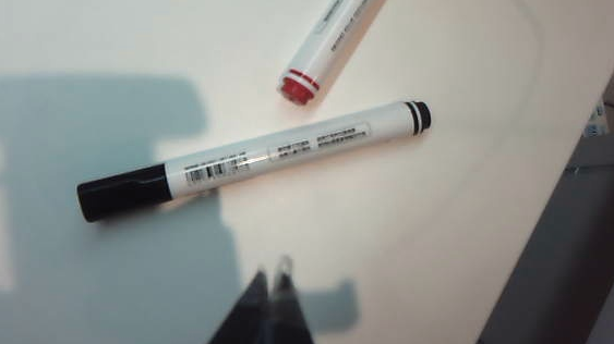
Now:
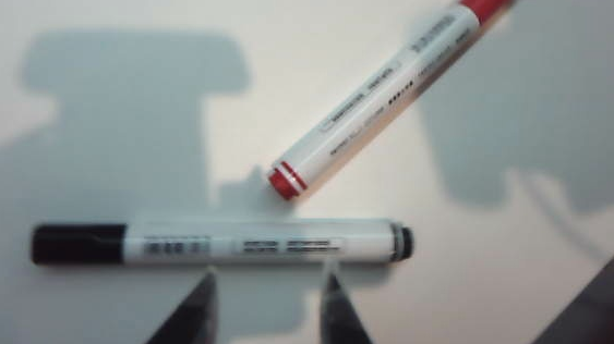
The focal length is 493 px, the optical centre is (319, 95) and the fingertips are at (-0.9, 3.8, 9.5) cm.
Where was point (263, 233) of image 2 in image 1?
[292, 137]
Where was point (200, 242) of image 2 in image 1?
[237, 159]
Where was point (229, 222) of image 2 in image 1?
[258, 136]
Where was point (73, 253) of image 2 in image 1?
[121, 198]
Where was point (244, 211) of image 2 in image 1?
[268, 126]
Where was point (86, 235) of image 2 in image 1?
[128, 180]
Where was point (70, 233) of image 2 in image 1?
[113, 181]
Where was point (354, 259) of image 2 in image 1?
[382, 138]
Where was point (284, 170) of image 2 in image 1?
[294, 76]
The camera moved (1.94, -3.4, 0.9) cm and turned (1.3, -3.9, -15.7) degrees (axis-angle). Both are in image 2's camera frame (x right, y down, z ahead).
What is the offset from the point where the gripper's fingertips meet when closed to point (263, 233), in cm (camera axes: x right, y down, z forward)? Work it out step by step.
In image 1: (292, 137)
Lens distortion: small
With the camera's turn undone = (292, 137) rotated by (-1.3, 3.9, 15.7) degrees = (313, 144)
Disparity in y = 144 - 233 = -89 px
Pixels from centre = 144 - 95 = 49 px
Depth = (focal length · move down - pixels from centre · move ahead) / disparity = (493 · (-3.4) - 49 · 0.9) / (-89) = (-1676.2 - 44.1) / (-89) = -1720.3 / (-89) = 19.3 cm
Right of the camera = (x - centre x) · depth / focal length = (263 - 319) · 19.3 / 493 = -2.2 cm
Down from the camera = (y - centre y) · depth / focal length = (233 - 95) · 19.3 / 493 = 5.4 cm
Offset = (right, down, depth) - fingertips = (-2.2, 5.4, 19.3) - (-0.9, 3.8, 9.5) = (-1.3, 1.6, 9.8) cm
Between the fingers? no
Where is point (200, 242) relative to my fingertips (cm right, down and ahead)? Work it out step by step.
In image 1: (237, 159)
Lens distortion: small
With the camera's turn undone = (237, 159) rotated by (-1.3, 3.9, 15.7) degrees = (255, 150)
Disparity in y = 150 - 242 = -92 px
Pixels from centre = 150 - 95 = 55 px
Depth = (focal length · move down - pixels from centre · move ahead) / disparity = (493 · (-3.4) - 55 · 0.9) / (-92) = (-1676.2 - 49.5) / (-92) = -1725.7 / (-92) = 18.8 cm
Right of the camera = (x - centre x) · depth / focal length = (200 - 319) · 18.8 / 493 = -4.5 cm
Down from the camera = (y - centre y) · depth / focal length = (242 - 95) · 18.8 / 493 = 5.6 cm
Offset = (right, down, depth) - fingertips = (-4.5, 5.6, 18.8) - (-0.9, 3.8, 9.5) = (-3.6, 1.8, 9.3) cm
Between the fingers? no
